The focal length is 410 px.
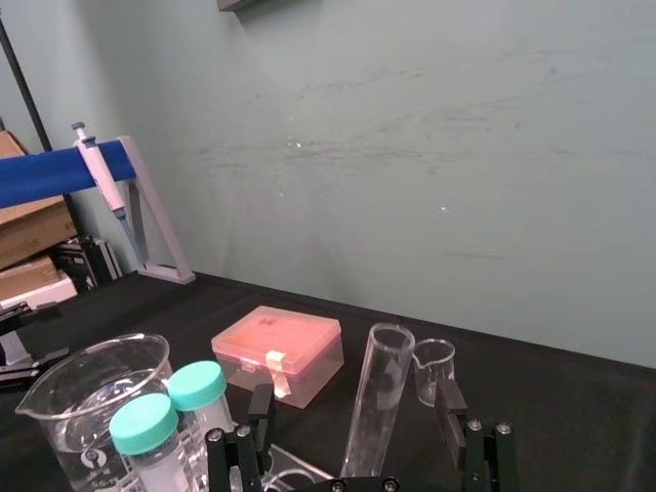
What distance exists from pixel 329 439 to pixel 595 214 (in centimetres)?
51.1

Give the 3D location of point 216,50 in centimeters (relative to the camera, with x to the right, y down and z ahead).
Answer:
(-26.8, -47.1, 93.4)

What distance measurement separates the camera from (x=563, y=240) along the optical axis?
63.4 cm

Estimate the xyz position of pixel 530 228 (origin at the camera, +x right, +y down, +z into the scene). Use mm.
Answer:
(325, -40, 659)

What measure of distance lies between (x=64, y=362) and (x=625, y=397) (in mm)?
460

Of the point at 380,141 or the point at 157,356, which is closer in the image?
the point at 157,356

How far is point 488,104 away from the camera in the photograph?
0.627 metres

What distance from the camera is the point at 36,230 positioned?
1.656 meters

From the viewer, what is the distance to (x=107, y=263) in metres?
1.699

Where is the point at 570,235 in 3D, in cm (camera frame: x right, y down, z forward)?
(37.2, -2.7, 62.6)

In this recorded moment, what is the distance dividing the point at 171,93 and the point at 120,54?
0.796ft

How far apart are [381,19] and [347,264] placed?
1.640 ft

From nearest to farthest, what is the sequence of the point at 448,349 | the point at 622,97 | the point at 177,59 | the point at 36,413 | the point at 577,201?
1. the point at 36,413
2. the point at 448,349
3. the point at 622,97
4. the point at 577,201
5. the point at 177,59

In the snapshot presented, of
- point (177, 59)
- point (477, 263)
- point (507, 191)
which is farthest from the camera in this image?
point (177, 59)

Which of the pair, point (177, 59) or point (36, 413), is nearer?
point (36, 413)

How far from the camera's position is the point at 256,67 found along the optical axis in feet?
2.887

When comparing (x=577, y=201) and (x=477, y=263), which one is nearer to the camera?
(x=577, y=201)

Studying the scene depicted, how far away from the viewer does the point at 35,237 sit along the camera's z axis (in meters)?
1.655

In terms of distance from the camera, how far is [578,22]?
52.5 centimetres

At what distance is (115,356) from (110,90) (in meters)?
1.248

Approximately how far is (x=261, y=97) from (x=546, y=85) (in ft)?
1.909

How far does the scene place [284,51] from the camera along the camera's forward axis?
82.1 centimetres

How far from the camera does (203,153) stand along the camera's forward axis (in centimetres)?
110.8
